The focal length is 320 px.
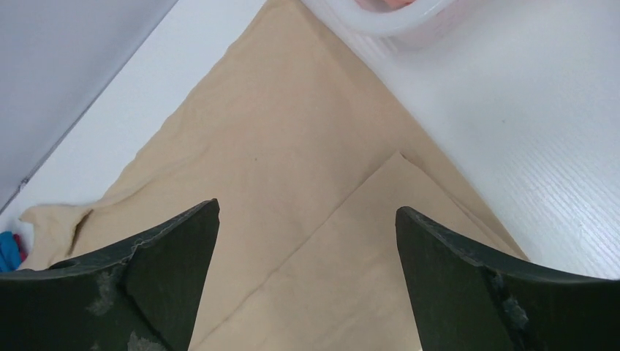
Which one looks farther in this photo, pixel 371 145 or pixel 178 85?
pixel 178 85

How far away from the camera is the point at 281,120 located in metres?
0.333

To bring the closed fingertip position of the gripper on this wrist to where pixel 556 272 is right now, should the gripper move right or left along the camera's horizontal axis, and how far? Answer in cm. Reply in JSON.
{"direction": "right", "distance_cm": 6.3}

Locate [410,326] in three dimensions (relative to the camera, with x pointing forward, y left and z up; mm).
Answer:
(251, -79, -120)

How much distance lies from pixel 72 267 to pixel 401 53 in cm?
28.3

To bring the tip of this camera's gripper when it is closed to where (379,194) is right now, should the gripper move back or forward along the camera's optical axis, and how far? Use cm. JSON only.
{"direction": "forward", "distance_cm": 12.6}

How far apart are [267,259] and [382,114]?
180mm

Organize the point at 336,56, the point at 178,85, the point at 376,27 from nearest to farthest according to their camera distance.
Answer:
the point at 376,27 < the point at 336,56 < the point at 178,85

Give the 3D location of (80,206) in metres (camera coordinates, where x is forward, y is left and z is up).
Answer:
(0.488, 0.362, -0.047)

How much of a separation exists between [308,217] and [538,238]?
0.602 ft

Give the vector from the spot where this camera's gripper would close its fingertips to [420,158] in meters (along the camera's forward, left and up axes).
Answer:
(0.114, -0.093, 0.032)

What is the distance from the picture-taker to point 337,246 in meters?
0.287

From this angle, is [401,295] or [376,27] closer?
[376,27]

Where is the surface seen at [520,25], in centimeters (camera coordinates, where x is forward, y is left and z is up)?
(24.2, -16.1, 11.6)

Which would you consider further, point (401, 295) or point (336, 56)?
point (336, 56)

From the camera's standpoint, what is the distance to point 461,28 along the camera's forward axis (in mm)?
261

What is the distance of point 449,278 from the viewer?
9.2 centimetres

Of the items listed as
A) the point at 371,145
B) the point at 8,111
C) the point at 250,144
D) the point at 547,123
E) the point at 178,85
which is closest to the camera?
the point at 547,123

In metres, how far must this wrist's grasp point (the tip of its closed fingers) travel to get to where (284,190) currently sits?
0.173

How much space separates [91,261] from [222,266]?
28.0 centimetres

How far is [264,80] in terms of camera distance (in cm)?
35.1

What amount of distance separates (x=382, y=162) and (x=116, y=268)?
0.765 ft

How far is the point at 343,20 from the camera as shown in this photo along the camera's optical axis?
0.194 m

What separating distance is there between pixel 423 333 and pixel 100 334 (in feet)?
0.326

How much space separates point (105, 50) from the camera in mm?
476

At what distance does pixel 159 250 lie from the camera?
0.302ft

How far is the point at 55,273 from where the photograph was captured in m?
0.065
